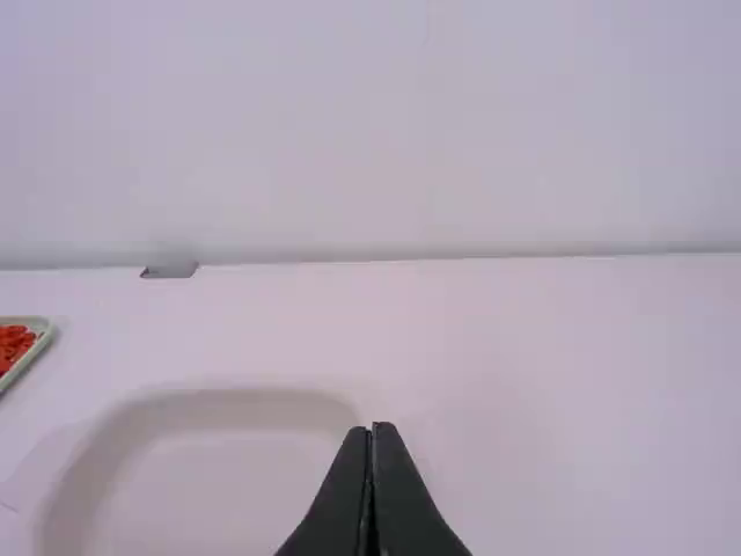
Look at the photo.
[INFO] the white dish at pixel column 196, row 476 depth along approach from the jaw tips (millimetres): 145
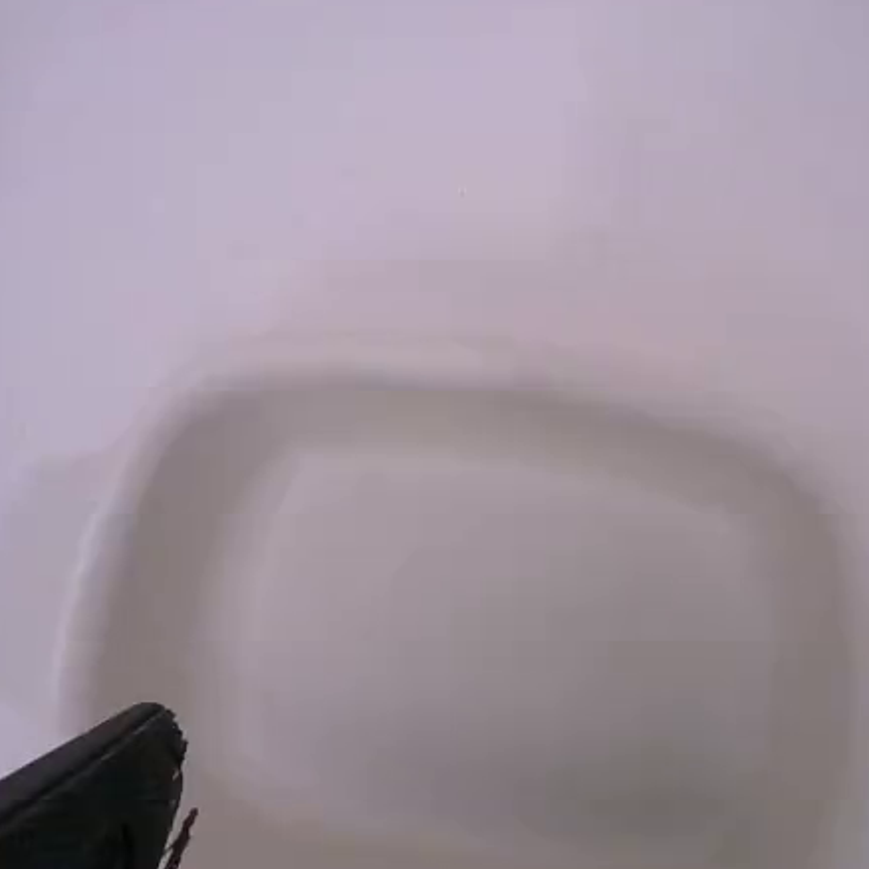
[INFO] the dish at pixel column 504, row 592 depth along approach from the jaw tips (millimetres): 111
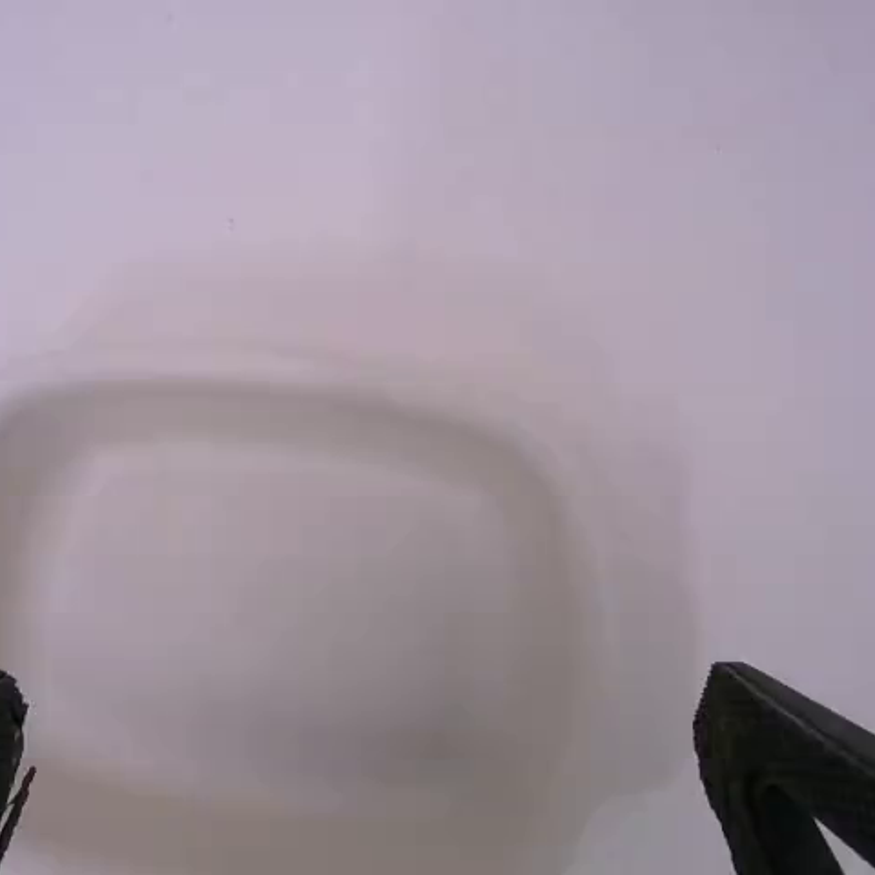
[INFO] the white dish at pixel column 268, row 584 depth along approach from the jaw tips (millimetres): 114
